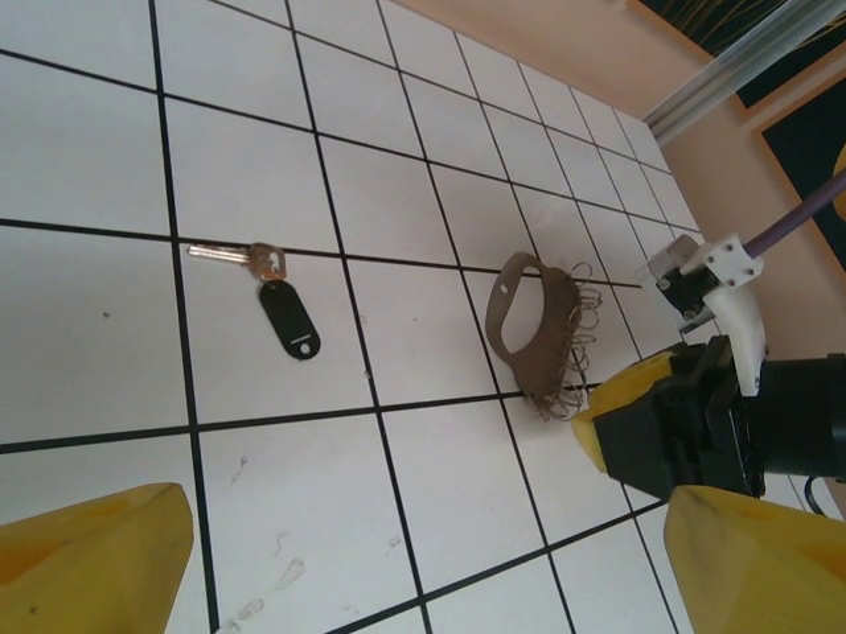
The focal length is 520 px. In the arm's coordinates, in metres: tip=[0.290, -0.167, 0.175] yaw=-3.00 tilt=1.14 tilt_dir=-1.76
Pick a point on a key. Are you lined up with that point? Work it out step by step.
Key: pixel (262, 258)
Spot straight below the gripper: (185, 588)
Gap right in the image ≈ 0.001 m
Gap up in the image ≈ 0.165 m
Image right, in the arm's axes = (cos(yaw), sin(yaw)) = (cos(-3.00), sin(-3.00)) = (-0.990, -0.141)
Image up, in the arm's axes = (-sin(yaw), cos(yaw)) = (0.141, -0.990)
Move = gap right × image right + gap up × image up = 0.001 × (-0.990, -0.141) + 0.165 × (0.141, -0.990) = (0.022, -0.163) m
Goal = tip + move = (0.290, -0.167) + (0.022, -0.163) = (0.312, -0.330) m
Length of the move = √(0.022² + (-0.163)²) = 0.164 m
Lined up (within 0.02 m)? 0.164 ≥ 0.02, so no
